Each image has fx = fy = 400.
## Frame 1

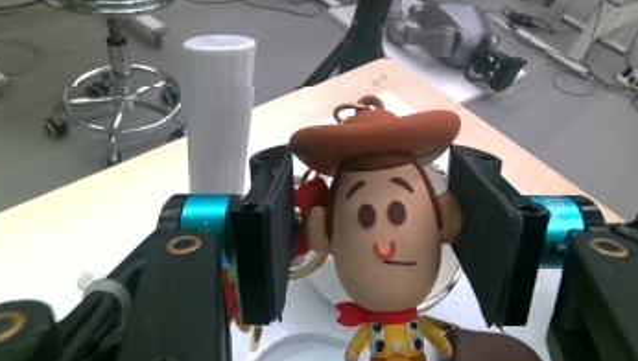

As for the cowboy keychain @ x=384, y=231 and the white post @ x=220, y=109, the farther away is the white post.
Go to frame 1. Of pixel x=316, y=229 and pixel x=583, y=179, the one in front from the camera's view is pixel x=316, y=229.
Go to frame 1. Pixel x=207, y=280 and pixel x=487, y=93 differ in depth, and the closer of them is pixel x=207, y=280.
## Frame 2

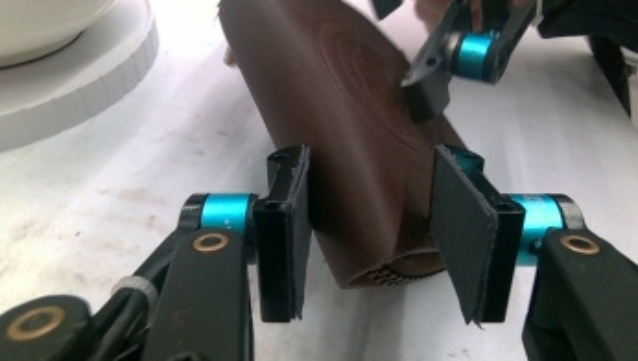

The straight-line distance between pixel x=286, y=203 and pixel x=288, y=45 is 2 inches.
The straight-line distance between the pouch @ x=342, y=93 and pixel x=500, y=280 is 2 inches.
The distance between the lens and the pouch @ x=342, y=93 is 4 inches.
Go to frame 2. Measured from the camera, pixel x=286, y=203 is 3 inches away.
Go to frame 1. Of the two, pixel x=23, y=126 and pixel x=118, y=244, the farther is pixel x=23, y=126.
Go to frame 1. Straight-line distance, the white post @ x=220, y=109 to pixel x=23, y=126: 54 inches.
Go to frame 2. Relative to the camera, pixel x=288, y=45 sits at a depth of 4 inches.
